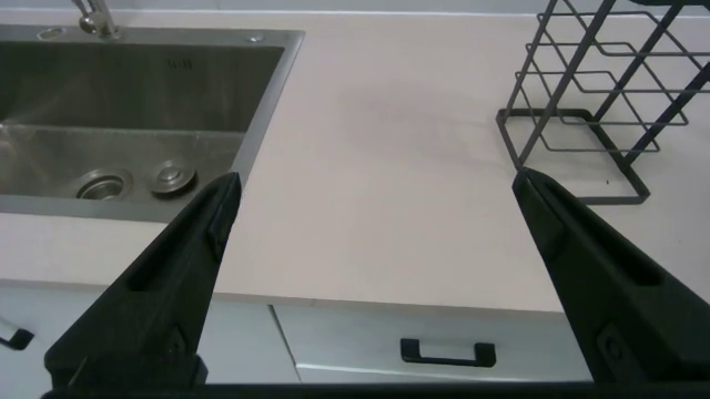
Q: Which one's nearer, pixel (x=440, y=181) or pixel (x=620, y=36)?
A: pixel (x=440, y=181)
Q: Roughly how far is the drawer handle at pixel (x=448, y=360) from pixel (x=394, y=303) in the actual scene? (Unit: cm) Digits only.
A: 14.6
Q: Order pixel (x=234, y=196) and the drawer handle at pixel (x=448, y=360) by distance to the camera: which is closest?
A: pixel (x=234, y=196)
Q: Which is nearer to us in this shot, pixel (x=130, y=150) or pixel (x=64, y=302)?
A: pixel (x=64, y=302)
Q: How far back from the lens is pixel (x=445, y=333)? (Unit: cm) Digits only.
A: 35.8
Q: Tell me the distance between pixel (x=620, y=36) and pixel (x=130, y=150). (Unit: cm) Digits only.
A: 89.8
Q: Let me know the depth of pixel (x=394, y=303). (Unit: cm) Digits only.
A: 29.5
